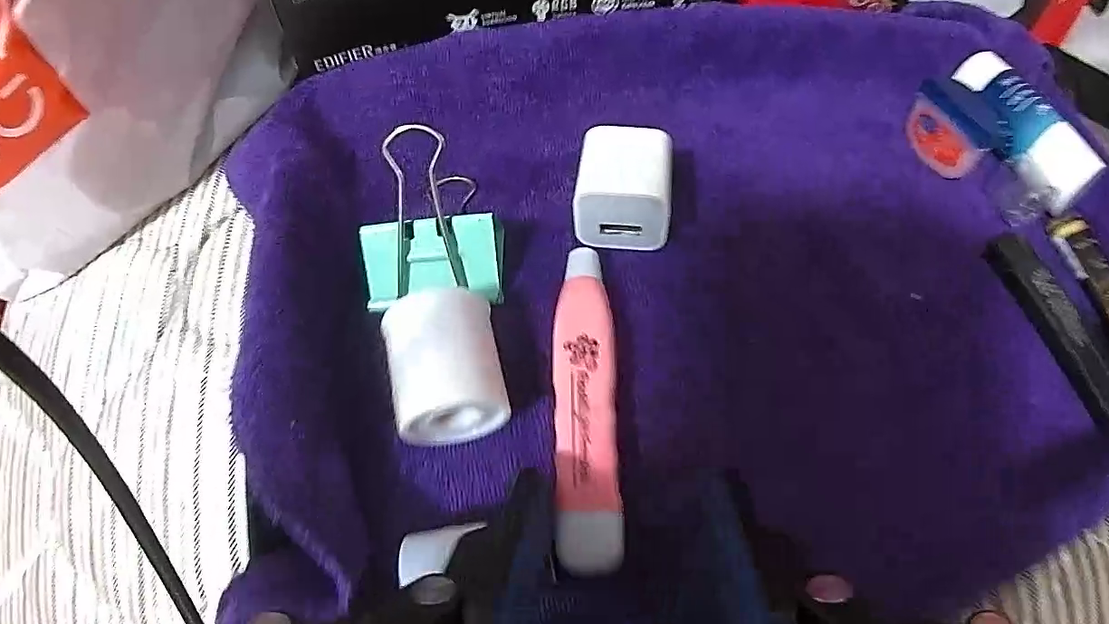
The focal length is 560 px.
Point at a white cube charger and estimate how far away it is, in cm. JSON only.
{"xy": [623, 188], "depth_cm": 14.7}
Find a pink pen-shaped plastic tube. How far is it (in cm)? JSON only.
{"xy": [587, 401], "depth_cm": 13.2}
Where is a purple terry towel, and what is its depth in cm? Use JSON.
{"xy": [819, 348], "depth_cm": 15.4}
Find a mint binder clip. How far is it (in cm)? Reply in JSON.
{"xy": [432, 262], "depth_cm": 15.0}
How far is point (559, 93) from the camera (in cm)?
18.6
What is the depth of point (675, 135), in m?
0.190
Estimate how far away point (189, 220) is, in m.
0.182
